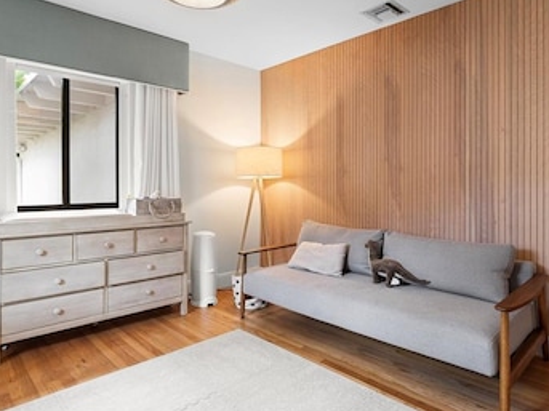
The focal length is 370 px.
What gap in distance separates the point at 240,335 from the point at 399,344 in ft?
4.33

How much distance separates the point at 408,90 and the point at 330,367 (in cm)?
236

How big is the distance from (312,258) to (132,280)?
1.56 metres

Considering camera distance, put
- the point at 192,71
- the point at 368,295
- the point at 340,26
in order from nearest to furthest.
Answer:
the point at 368,295 < the point at 340,26 < the point at 192,71

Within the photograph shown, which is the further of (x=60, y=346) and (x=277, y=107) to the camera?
(x=277, y=107)

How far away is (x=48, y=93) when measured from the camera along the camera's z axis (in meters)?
3.46

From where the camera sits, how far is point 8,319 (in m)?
2.69

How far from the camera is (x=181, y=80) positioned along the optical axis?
12.5 feet

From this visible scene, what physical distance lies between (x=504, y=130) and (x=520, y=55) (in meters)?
0.53

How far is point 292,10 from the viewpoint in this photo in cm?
306

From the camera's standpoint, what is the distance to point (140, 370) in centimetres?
248

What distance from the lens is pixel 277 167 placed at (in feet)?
13.1

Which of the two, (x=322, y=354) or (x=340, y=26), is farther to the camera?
(x=340, y=26)

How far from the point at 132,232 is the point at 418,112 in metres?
2.66

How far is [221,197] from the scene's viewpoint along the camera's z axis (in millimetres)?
4384

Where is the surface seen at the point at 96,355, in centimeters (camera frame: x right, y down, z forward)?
(-125, 108, 274)

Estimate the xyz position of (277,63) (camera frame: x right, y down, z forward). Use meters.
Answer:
(0.06, -1.66, 4.37)

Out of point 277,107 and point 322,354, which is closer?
point 322,354

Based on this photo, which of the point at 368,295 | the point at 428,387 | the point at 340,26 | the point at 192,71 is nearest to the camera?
the point at 428,387

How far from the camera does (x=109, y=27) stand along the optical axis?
337 centimetres

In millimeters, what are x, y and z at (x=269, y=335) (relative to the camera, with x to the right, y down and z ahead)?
(-21, 1059, 3017)

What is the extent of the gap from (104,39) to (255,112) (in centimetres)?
180

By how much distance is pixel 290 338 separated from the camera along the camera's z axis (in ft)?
9.70
